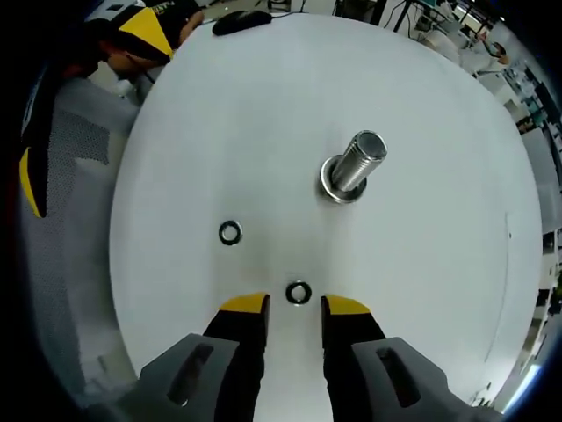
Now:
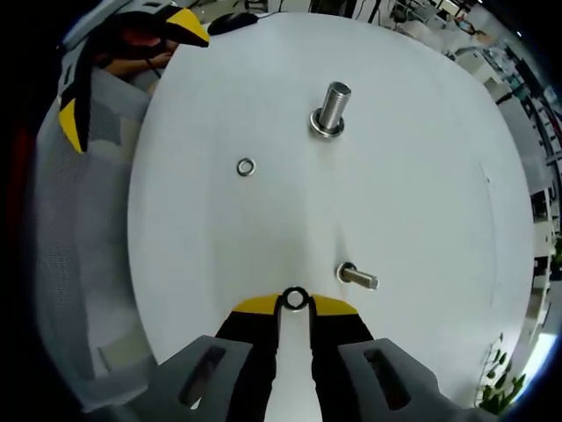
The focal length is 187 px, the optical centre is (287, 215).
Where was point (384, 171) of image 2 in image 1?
[403, 246]
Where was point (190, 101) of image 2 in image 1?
[178, 123]
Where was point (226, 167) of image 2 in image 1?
[207, 226]
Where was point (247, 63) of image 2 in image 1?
[251, 75]
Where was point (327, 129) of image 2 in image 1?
[341, 192]
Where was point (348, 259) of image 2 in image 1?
hidden
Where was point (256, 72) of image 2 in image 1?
[260, 89]
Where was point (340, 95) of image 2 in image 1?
[368, 159]
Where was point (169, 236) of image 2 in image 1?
[149, 291]
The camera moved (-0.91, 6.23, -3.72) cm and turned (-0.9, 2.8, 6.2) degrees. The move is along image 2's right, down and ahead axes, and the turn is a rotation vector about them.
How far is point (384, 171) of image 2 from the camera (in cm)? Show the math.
Same point in image 1: (403, 246)
Lens distortion: too large to triangulate
Estimated depth ≈ 18.2 cm
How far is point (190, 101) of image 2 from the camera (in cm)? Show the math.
Same point in image 1: (178, 123)
Lens distortion: too large to triangulate
Estimated depth ≈ 19.0 cm
